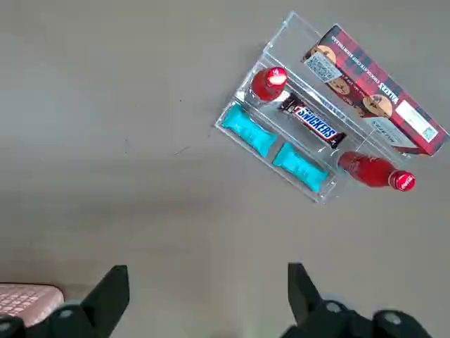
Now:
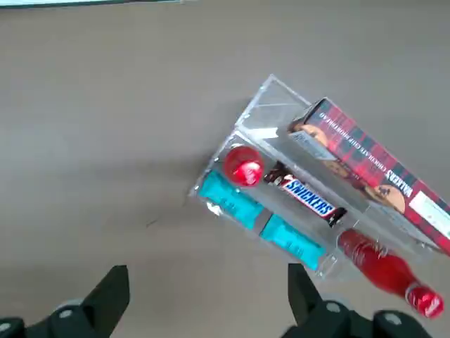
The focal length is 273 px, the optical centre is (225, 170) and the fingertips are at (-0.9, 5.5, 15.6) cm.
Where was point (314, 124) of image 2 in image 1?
[326, 45]
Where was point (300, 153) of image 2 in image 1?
[311, 82]
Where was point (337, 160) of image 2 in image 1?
[342, 76]
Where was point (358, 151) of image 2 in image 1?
[359, 67]
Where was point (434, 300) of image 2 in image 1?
[408, 177]
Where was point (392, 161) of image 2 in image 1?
[384, 76]
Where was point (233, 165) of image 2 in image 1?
[263, 80]
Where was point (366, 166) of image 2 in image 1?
[364, 79]
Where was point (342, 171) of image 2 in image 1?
[346, 87]
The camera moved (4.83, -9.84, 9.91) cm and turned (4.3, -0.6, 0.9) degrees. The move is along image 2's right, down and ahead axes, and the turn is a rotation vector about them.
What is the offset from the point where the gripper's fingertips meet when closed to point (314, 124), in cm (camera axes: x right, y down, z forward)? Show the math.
Match in image 1: (326, 45)
Lens distortion: small
Without the rotation = (326, 45) rotated by (-4.3, 0.6, -0.9) degrees = (324, 67)
Shift in y = 67 - 124 = -57 px
Pixels from centre = 67 - 170 = -103 px
Depth = (focal length × move down - pixels from centre × move ahead) / shift = (273 × (-9.84) - (-103) × 9.91) / (-57) = (-2686.32 - (-1020.73)) / (-57) = -1665.59 / (-57) = 29.2 cm
Right of the camera = (x - centre x) × depth / focal length = (314 - 225) × 29.2 / 273 = 9.5 cm
Down from the camera = (y - centre y) × depth / focal length = (124 - 170) × 29.2 / 273 = -4.9 cm
From the fingertips = (right, down, depth) - fingertips = (9.5, -4.9, 29.2) - (-0.9, 5.5, 15.6) = (10.4, -10.4, 13.6) cm
Between the fingers? no
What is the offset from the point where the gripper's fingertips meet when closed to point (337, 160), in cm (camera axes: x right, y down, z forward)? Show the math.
Match in image 1: (342, 76)
Lens distortion: small
Without the rotation = (342, 76) rotated by (-4.3, 0.6, -0.9) degrees = (341, 96)
Shift in y = 96 - 160 = -64 px
Pixels from centre = 96 - 170 = -74 px
Depth = (focal length × move down - pixels from centre × move ahead) / shift = (273 × (-9.84) - (-74) × 9.91) / (-64) = (-2686.32 - (-733.34)) / (-64) = -1952.98 / (-64) = 30.5 cm
Right of the camera = (x - centre x) × depth / focal length = (337 - 225) × 30.5 / 273 = 12.5 cm
Down from the camera = (y - centre y) × depth / focal length = (160 - 170) × 30.5 / 273 = -1.1 cm
From the fingertips = (right, down, depth) - fingertips = (12.5, -1.1, 30.5) - (-0.9, 5.5, 15.6) = (13.4, -6.6, 14.9) cm
Between the fingers? no
